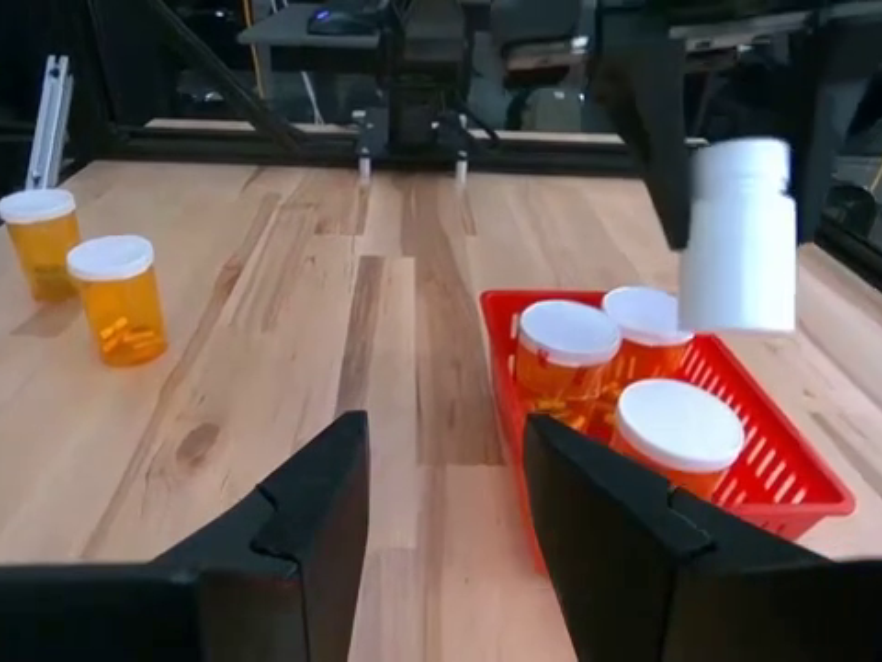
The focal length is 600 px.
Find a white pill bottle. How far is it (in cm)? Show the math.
Location: (737, 287)
Endpoints: (737, 140), (737, 330)
Size in pixels = 330 − 140 = 190 px
True size ≈ 6.9 cm
Depth = focal length × true size / size in pixels = 600 × 6.9 / 190 = 21.8 cm
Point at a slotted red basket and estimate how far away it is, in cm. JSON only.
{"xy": [781, 490], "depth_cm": 23.3}
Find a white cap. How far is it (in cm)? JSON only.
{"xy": [678, 423], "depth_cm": 22.1}
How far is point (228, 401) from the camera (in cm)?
32.8
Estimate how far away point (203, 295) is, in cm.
42.7
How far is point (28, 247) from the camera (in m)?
0.388
